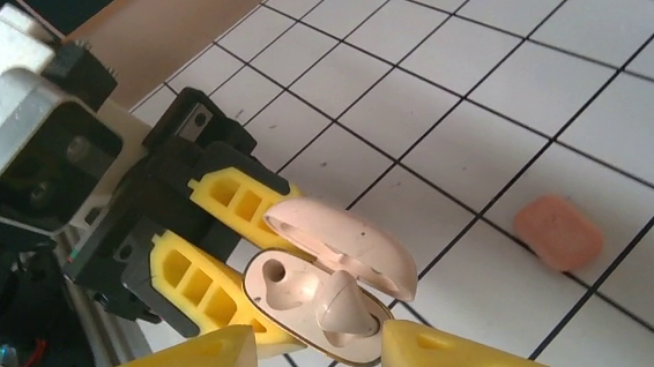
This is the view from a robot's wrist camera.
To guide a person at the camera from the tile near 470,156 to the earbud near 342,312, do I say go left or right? left
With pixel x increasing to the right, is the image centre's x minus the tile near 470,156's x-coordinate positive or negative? negative
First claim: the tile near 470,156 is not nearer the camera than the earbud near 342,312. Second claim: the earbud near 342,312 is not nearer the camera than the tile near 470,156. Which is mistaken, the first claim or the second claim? the second claim
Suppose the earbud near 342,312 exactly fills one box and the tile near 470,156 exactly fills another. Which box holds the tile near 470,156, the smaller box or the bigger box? the bigger box
